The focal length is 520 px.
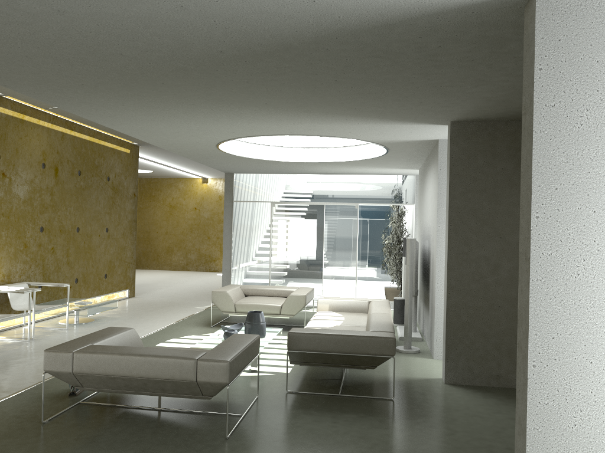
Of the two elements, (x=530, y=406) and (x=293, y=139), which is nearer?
(x=530, y=406)

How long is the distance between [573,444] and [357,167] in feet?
24.2

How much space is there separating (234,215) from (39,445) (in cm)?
747

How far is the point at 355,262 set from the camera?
34.4 feet

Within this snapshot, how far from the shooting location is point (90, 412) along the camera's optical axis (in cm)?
430

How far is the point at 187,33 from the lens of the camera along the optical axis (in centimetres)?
314

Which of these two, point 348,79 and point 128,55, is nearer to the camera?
point 128,55

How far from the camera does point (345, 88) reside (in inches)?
167

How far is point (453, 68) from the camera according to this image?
3664mm

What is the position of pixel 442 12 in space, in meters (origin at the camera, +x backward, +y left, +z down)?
(-2.74, -0.73, -1.12)

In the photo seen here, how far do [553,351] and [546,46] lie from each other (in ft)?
4.72

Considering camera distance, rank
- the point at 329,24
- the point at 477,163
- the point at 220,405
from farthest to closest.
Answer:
1. the point at 477,163
2. the point at 220,405
3. the point at 329,24

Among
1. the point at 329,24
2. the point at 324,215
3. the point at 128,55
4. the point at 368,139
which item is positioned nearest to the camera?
the point at 329,24

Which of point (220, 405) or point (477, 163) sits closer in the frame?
point (220, 405)

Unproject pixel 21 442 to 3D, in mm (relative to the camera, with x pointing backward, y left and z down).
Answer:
(-3668, 1967, 1516)

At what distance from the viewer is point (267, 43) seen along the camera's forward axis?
328cm

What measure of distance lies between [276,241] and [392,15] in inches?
319

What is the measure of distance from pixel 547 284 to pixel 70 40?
3104 millimetres

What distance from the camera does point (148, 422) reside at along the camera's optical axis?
410 cm

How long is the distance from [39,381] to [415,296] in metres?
5.09

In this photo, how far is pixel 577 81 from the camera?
245 cm

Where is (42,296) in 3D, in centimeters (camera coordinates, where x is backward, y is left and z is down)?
(-828, 410, 111)

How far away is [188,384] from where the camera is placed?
12.7ft
